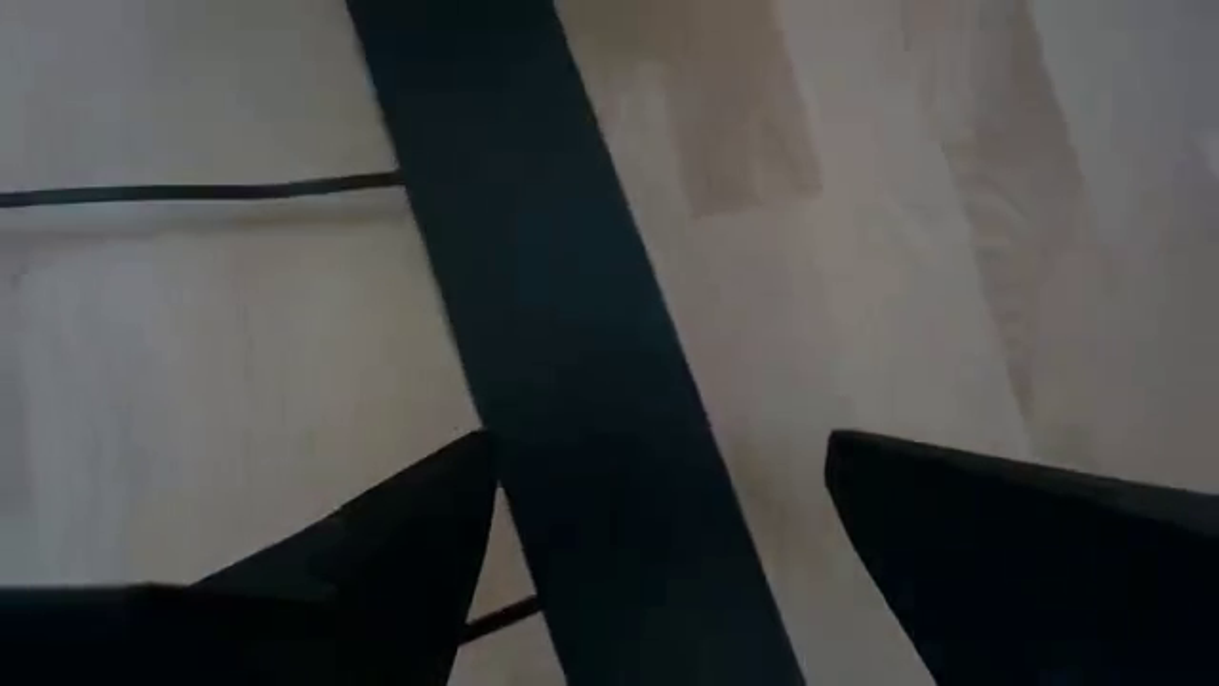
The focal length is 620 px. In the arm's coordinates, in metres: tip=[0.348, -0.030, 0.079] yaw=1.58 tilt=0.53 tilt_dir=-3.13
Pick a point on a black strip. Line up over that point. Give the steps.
Black strip: at (658, 603)
Spot straight below the gripper: (649, 459)
Error right in the image ≈ 0.002 m
Error up in the image ≈ -0.043 m
Image right, in the arm's axes = (cos(yaw), sin(yaw)) = (cos(1.58), sin(1.58)) = (-0.009, 1.000)
Image up, in the arm's axes = (-sin(yaw), cos(yaw)) = (-1.000, -0.009)
Move = error right × image right + error up × image up = 0.002 × (-0.009, 1.000) + (-0.043) × (-1.000, -0.009) = (0.043, 0.002) m
Target = tip + move = (0.348, -0.030) + (0.043, 0.002) = (0.391, -0.028) m
Length of the move = √(0.043² + 0.002²) = 0.043 m
Lined up already (within 0.02 m)? 0.043 ≥ 0.02, so no
